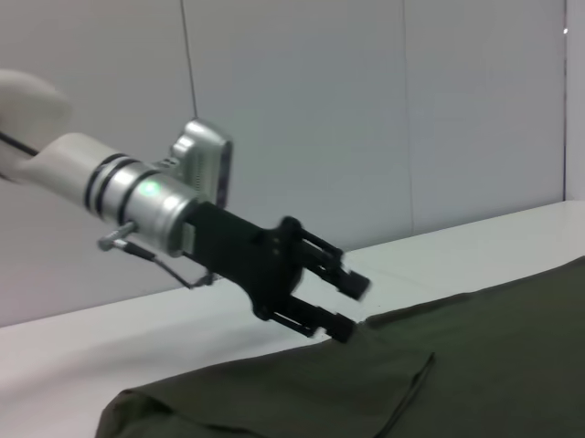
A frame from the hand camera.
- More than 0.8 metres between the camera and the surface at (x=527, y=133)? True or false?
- True.
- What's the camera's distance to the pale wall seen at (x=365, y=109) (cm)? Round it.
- Approx. 93 centimetres.
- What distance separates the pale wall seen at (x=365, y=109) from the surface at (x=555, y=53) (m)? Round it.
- Approx. 0.47 metres.
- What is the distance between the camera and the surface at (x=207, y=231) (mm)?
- Approx. 445 millimetres.
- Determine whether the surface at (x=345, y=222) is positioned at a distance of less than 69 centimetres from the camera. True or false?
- False.
